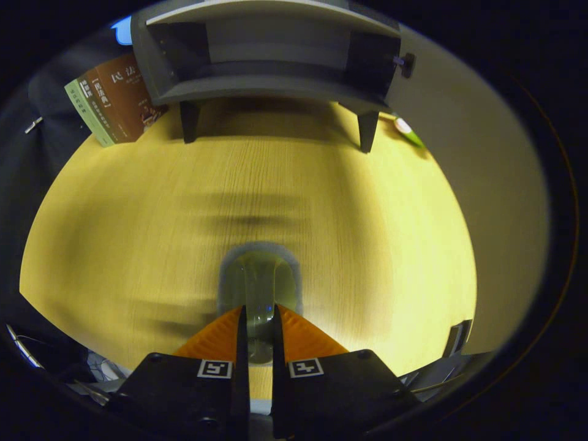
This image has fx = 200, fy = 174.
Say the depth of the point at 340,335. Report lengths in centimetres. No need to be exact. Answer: 18 cm
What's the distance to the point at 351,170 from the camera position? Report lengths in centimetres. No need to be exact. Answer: 29 cm
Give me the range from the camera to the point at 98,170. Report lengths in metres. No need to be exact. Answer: 0.25 m
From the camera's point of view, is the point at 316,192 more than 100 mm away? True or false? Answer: true
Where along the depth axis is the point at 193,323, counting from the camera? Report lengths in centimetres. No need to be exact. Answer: 17 cm
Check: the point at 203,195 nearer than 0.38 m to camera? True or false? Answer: true
